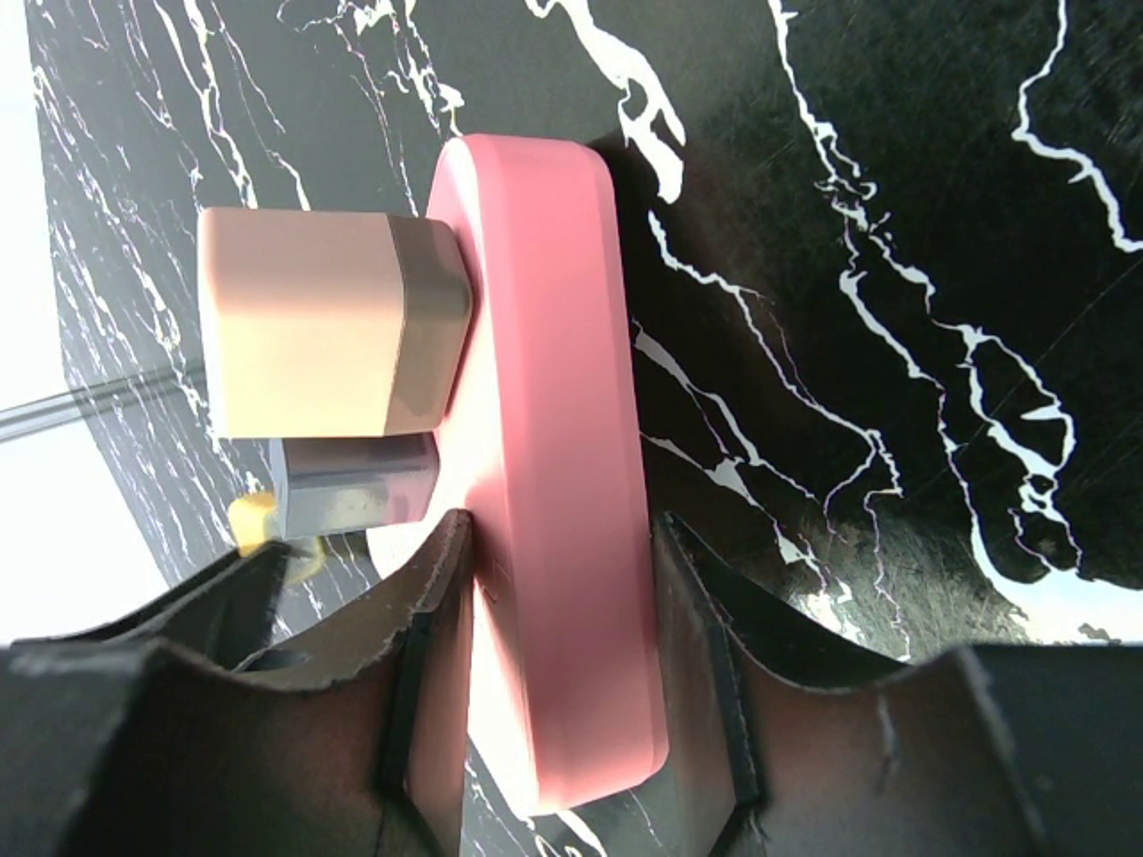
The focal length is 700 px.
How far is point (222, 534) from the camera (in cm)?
53.2
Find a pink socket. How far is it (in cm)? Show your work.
Location: (538, 322)
Edges: (500, 136), (561, 809)
Apparent span = √((561 − 500)² + (809 − 136)²) = 676 px
Physical span ≈ 12.6 cm
Depth = focal length × physical span / apparent span = 700 × 12.6 / 676 = 13.0 cm
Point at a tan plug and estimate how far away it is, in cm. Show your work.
Location: (313, 322)
Edges: (202, 322), (465, 322)
Apparent span = 465 − 202 = 263 px
Physical span ≈ 4.3 cm
Depth = focal length × physical span / apparent span = 700 × 4.3 / 263 = 11.4 cm
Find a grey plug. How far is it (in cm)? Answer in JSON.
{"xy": [358, 486], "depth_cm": 15.5}
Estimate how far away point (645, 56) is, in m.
0.134
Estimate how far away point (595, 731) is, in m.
0.129
